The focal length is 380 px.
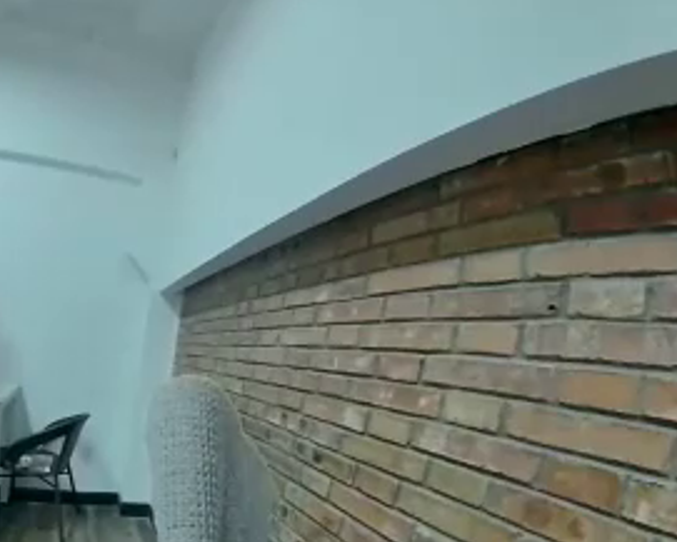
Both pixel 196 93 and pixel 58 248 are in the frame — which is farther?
pixel 196 93

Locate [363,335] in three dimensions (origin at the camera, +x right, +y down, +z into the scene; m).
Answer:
(0.058, 0.140, 0.862)

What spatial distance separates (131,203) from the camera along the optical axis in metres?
2.20

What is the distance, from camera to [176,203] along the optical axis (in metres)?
2.14

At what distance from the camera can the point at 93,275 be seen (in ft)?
6.44

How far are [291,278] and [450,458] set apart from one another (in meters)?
0.73

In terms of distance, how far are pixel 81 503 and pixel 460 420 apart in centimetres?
228.9

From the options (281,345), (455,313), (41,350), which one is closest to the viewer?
(455,313)

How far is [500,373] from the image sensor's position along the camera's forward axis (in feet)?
1.95

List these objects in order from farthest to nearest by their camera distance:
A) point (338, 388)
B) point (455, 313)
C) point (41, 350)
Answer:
1. point (41, 350)
2. point (338, 388)
3. point (455, 313)

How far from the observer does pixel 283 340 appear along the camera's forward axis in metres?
1.12

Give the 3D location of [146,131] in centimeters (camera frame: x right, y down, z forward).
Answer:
(-117.7, -99.7, 235.7)

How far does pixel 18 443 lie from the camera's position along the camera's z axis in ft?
3.74

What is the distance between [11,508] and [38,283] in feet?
4.55

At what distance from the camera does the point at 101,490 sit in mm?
1706

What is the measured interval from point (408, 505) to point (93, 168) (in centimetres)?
244.6

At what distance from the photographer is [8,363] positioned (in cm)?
155.1

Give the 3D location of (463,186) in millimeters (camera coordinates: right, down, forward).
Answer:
(233, -161, 767)

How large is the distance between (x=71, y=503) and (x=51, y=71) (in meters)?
2.87

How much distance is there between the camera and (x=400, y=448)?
67.8 cm

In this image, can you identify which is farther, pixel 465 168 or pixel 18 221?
pixel 18 221

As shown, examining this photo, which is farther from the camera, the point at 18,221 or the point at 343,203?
the point at 18,221

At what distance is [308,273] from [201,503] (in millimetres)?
1037
